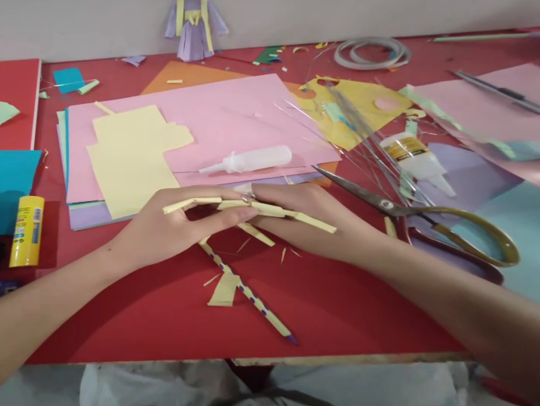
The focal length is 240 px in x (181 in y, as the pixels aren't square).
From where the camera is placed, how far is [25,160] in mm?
208

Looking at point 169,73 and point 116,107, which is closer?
point 116,107

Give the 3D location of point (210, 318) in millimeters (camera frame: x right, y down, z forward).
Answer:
(-51, 139, 217)

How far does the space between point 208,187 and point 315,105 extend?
10.61 inches

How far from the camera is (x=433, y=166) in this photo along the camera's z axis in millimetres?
347

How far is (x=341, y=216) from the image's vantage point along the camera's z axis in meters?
0.223

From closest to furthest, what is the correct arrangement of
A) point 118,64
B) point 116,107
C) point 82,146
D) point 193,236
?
point 193,236, point 82,146, point 116,107, point 118,64

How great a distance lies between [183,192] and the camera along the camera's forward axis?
0.179 metres

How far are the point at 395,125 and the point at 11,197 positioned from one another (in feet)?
1.638

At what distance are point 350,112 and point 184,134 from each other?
22.9 cm

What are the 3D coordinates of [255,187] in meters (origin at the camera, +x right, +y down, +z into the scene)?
(-0.012, -0.017, 0.214)

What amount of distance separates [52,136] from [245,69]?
32.4cm

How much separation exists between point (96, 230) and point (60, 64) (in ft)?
1.290

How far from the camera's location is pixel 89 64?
0.304m

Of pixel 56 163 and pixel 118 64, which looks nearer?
pixel 56 163

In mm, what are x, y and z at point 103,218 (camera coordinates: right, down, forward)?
(-173, 24, 218)

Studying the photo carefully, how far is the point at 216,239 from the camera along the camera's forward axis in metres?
0.250

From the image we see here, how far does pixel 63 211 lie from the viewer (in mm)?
208

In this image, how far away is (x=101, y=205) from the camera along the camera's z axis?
223 mm

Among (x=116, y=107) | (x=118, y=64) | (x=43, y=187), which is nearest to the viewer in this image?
(x=43, y=187)

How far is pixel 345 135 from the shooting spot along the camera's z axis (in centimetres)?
36.5

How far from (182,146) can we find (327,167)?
0.176 metres

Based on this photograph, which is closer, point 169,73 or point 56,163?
point 56,163
